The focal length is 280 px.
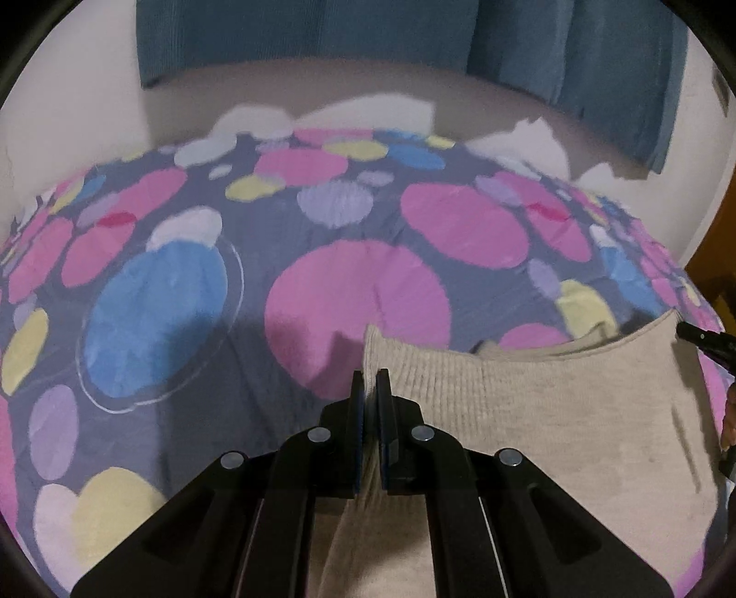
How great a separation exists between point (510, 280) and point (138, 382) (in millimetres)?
300

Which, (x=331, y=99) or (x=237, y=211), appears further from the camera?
(x=331, y=99)

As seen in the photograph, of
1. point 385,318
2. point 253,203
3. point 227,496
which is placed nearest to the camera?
point 227,496

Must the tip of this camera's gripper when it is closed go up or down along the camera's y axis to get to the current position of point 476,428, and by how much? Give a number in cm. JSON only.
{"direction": "down", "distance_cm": 3.3}

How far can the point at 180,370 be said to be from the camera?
0.140m

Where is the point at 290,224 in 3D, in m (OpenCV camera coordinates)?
(-0.070, -0.073, 0.237)

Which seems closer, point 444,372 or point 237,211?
point 444,372

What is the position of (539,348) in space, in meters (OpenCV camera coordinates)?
(0.129, 0.032, 0.185)

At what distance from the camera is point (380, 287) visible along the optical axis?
8.01 inches

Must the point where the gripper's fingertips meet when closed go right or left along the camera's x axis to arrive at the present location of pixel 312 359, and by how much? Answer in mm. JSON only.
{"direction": "left", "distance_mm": 34}

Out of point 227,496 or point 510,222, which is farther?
point 510,222

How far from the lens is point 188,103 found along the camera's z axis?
33.4cm

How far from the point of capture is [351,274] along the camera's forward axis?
208mm

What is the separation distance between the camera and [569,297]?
232mm

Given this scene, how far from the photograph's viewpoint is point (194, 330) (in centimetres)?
15.9

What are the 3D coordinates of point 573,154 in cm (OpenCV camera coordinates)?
(55.5, -41.2, 53.0)

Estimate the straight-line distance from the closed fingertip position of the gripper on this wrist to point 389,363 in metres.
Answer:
0.015

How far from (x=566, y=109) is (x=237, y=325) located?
0.713m

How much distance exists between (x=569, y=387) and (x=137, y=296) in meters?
0.347

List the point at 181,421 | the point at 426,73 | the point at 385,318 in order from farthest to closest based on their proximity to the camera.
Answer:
the point at 426,73 > the point at 385,318 > the point at 181,421

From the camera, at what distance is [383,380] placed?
0.109 m

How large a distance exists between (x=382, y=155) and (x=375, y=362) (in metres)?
0.333

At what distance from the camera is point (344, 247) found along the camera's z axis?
0.743 feet

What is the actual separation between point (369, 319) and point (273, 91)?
46.4cm

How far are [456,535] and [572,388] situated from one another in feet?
0.632

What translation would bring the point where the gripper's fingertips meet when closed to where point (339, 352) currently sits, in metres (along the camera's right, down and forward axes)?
(-0.018, -0.007, 0.035)

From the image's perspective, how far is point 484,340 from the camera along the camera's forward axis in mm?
185
